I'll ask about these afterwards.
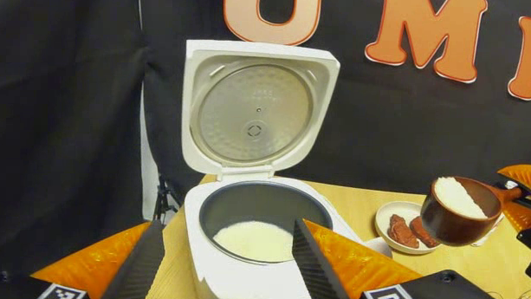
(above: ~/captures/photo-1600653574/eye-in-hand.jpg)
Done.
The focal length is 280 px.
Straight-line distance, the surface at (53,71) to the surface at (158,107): 460 mm.
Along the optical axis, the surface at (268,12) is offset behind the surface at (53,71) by 195 mm.
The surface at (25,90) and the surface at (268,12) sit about 669 mm from each other.
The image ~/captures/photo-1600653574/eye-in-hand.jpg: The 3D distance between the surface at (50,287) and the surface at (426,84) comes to 822 mm.
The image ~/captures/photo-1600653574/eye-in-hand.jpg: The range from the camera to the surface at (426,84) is 652 mm.
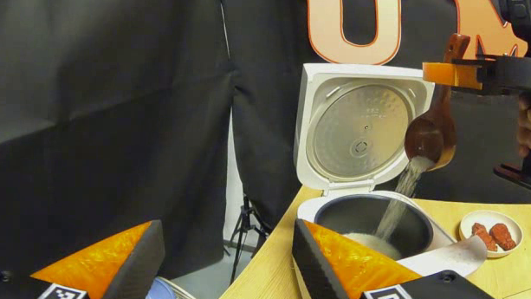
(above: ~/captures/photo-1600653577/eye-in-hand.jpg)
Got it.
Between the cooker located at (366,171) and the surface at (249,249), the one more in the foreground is the cooker located at (366,171).
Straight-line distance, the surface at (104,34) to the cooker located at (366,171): 621 mm.
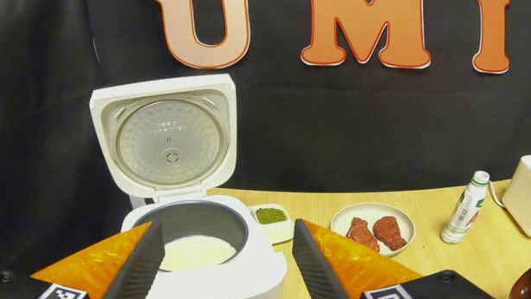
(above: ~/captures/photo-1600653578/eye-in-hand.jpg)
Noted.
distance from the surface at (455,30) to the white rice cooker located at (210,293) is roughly 810 mm
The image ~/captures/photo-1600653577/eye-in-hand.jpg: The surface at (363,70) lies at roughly 376 mm from the camera.
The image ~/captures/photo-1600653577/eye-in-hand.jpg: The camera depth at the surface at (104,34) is 464 mm.
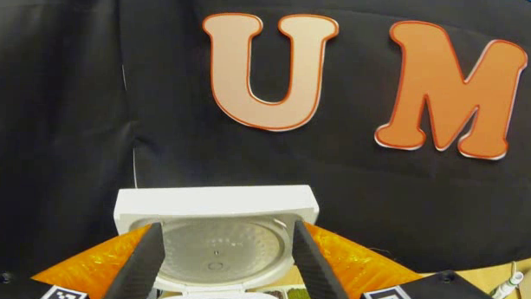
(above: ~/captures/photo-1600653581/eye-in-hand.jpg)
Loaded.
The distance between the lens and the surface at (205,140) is 791 mm.
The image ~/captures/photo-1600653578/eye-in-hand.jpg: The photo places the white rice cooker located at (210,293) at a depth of 272 mm.
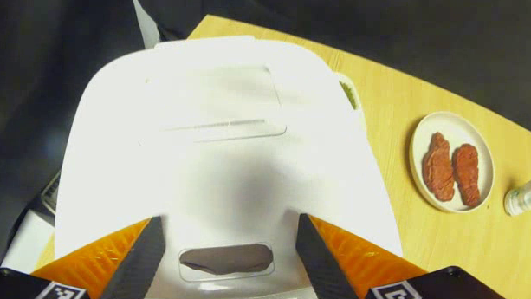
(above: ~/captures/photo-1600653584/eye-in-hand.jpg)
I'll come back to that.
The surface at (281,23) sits 601 mm from the camera.
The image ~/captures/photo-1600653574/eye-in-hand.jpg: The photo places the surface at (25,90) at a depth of 424 mm.
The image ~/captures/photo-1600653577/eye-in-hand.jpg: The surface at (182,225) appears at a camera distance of 932 mm.
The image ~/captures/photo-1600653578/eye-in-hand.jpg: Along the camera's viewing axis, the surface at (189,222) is 542 mm out.
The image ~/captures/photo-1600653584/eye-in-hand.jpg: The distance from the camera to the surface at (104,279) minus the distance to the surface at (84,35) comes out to -469 mm.
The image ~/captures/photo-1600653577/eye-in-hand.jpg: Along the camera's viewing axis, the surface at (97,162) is 531 mm out.
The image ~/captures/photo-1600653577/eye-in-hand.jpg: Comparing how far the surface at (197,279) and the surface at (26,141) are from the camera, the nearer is the surface at (26,141).
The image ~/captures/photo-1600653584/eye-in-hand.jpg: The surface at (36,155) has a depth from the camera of 571 mm.
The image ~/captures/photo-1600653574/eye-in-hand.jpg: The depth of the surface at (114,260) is 97 mm.
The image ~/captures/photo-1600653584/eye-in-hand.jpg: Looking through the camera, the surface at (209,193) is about 179 mm away.
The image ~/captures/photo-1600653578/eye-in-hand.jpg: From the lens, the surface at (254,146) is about 823 mm away.
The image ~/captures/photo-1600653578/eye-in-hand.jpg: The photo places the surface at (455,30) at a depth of 539 mm.
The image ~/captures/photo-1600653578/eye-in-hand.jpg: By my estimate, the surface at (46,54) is 587 mm from the camera.
